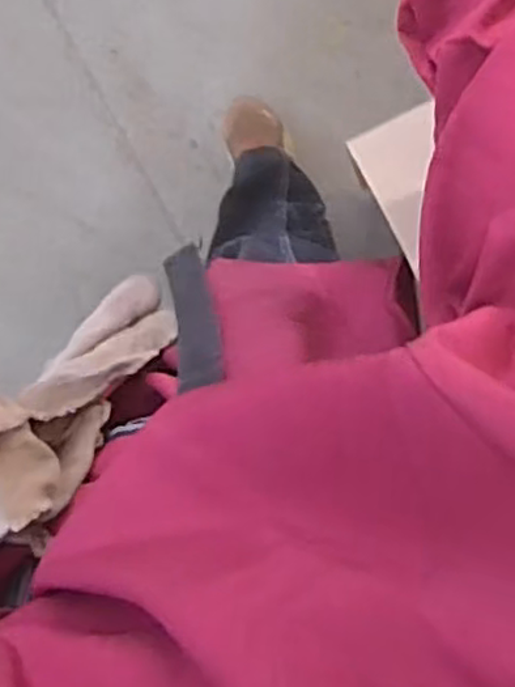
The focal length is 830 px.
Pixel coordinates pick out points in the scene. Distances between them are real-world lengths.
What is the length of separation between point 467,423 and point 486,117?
150 mm

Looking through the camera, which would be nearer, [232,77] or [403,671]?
[403,671]

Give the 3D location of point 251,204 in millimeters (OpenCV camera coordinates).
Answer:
(-8, -188, 1111)

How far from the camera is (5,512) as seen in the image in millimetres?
400

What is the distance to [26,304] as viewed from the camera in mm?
1279

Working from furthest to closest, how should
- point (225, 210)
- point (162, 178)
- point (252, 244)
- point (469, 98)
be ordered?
point (162, 178) > point (225, 210) > point (252, 244) > point (469, 98)

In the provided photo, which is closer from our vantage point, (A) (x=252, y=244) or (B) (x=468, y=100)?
(B) (x=468, y=100)

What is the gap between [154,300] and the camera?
26.32 inches

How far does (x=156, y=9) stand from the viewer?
1.15m

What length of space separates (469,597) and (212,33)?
107.6 centimetres

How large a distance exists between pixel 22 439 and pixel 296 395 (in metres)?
0.18

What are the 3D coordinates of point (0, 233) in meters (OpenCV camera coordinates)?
(-0.402, -0.171, 1.270)

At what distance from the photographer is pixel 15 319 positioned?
4.205 ft

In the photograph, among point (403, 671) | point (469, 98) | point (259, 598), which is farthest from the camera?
point (469, 98)

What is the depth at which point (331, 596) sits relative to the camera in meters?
0.25

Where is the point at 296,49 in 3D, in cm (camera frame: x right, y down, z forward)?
(5.9, -44.0, 120.0)

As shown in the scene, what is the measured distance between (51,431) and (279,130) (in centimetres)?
78.7

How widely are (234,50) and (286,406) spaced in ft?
3.28

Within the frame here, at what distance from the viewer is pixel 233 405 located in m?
0.32

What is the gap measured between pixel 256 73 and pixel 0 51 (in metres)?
0.40

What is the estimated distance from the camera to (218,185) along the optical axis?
47.62 inches

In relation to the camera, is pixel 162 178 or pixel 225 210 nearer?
pixel 225 210

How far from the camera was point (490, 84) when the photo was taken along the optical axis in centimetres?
32.7
